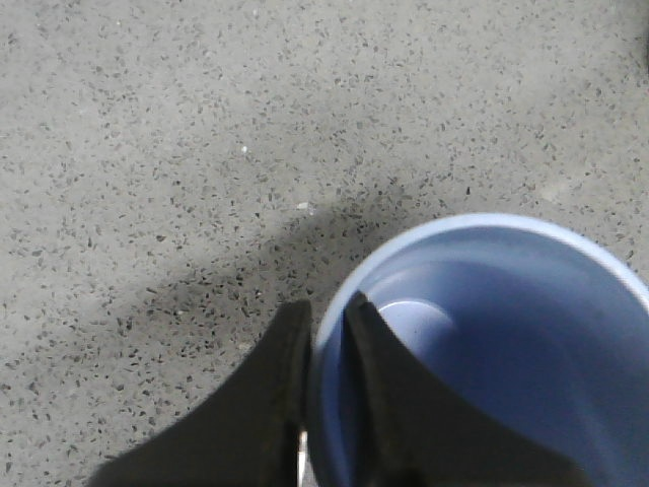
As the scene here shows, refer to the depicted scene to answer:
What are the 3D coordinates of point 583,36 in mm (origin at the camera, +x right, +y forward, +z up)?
(124, 241, 89)

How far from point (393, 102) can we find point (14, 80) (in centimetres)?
16.6

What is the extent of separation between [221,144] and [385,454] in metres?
0.17

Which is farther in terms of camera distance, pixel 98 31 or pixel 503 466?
pixel 98 31

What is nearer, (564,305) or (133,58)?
(564,305)

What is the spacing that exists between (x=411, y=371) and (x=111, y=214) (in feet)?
0.53

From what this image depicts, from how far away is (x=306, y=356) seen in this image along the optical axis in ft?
0.35

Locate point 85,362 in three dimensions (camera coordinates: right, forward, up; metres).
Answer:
(-0.093, 0.195, -0.055)

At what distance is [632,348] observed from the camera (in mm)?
124

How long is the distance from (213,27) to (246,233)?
3.83 inches

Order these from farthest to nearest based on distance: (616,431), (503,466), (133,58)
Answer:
1. (133,58)
2. (616,431)
3. (503,466)

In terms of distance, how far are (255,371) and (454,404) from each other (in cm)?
3.4

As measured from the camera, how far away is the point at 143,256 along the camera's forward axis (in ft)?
0.67

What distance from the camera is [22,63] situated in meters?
0.22

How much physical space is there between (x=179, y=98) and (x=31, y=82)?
63mm

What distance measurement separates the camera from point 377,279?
0.16m

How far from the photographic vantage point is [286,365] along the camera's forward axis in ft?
0.29

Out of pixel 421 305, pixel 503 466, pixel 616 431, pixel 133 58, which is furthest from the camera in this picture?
pixel 133 58

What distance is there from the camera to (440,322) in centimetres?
19.1

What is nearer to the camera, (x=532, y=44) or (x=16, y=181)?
(x=16, y=181)

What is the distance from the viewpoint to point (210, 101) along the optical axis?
22.1 centimetres

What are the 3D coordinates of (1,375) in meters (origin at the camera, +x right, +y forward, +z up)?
(-0.124, 0.192, -0.059)

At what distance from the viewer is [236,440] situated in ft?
0.21
